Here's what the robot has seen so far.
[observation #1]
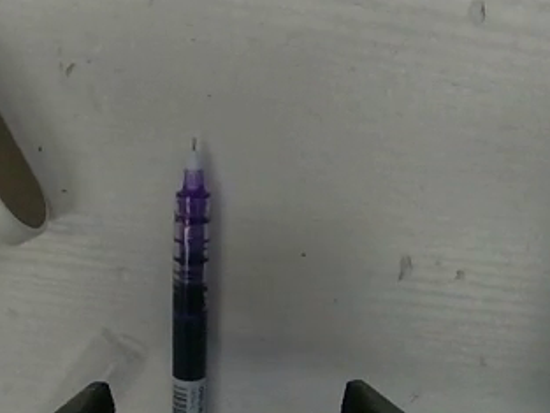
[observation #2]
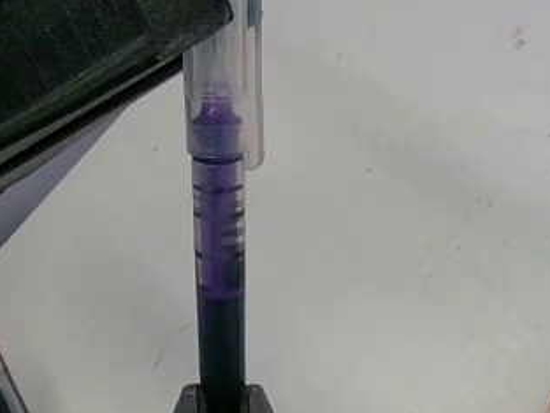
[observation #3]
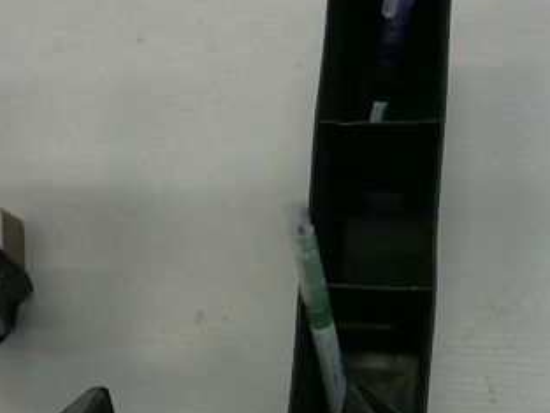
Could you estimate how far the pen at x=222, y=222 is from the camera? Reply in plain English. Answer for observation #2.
It's about 13 centimetres away.
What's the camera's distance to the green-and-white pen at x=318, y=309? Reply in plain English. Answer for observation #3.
Somewhere near 27 centimetres.
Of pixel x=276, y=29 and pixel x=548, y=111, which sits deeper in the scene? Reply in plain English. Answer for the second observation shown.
That would be pixel x=276, y=29.
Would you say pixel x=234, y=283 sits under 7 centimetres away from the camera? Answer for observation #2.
nope
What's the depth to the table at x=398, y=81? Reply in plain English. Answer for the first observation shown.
It's about 18 centimetres away.
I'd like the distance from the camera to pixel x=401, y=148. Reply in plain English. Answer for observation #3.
About 31 centimetres from the camera.
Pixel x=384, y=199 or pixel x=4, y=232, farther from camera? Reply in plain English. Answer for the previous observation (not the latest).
That would be pixel x=4, y=232.
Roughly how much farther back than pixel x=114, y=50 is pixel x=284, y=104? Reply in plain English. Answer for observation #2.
I'd say 47 centimetres.
